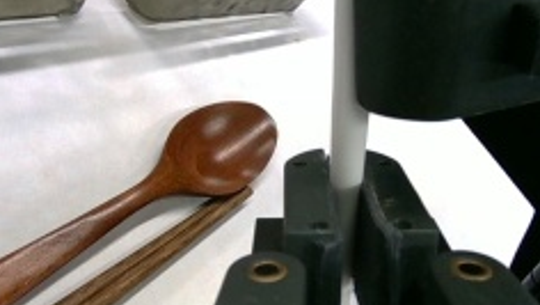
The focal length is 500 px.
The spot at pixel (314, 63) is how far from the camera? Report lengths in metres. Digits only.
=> 0.343
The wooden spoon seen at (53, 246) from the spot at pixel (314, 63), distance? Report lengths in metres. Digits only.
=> 0.225
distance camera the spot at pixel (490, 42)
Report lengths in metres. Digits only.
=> 0.052
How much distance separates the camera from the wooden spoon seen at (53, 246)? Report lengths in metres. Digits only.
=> 0.165
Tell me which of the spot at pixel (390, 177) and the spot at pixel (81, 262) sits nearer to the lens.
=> spot at pixel (390, 177)
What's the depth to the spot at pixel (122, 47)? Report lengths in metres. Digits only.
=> 0.239
